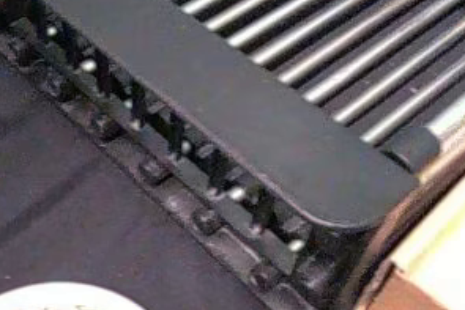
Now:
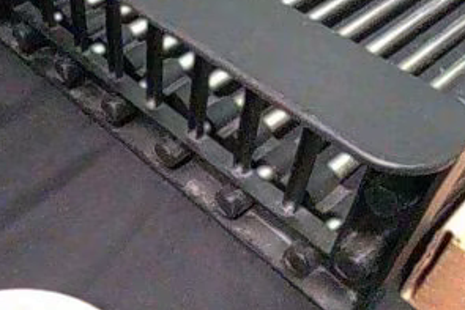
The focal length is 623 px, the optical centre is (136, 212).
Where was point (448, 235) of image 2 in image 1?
[392, 265]
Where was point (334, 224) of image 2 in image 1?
[296, 246]
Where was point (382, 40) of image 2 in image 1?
[358, 61]
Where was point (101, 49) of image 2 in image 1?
[91, 66]
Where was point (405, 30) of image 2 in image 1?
[382, 51]
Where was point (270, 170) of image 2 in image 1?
[241, 191]
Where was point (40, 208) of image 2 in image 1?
[31, 220]
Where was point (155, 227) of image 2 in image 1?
[136, 240]
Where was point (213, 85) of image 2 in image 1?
hidden
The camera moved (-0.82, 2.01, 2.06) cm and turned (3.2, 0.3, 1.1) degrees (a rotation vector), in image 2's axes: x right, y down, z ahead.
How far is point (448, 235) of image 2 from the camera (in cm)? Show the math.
In image 1: (392, 265)
Lens distortion: small
Without the rotation = (392, 265) rotated by (-3.2, -0.3, -1.1) degrees = (391, 295)
Shift in y = 295 - 235 = 60 px
Pixels from centre = 295 - 212 = 83 px
Depth = (focal length * move down - pixels from centre * move ahead) / shift = (623 * 2.01 - 83 * 2.06) / 60 = (1252.23 - 170.98) / 60 = 1081.25 / 60 = 18.0 cm
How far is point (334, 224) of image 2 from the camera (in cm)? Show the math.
In image 1: (296, 246)
Lens distortion: small
Without the rotation = (296, 246) rotated by (-3.2, -0.3, -1.1) degrees = (294, 278)
Shift in y = 278 - 224 = 54 px
Pixels from centre = 278 - 212 = 66 px
Depth = (focal length * move down - pixels from centre * move ahead) / shift = (623 * 2.01 - 66 * 2.06) / 54 = (1252.23 - 135.96) / 54 = 1116.27 / 54 = 20.7 cm
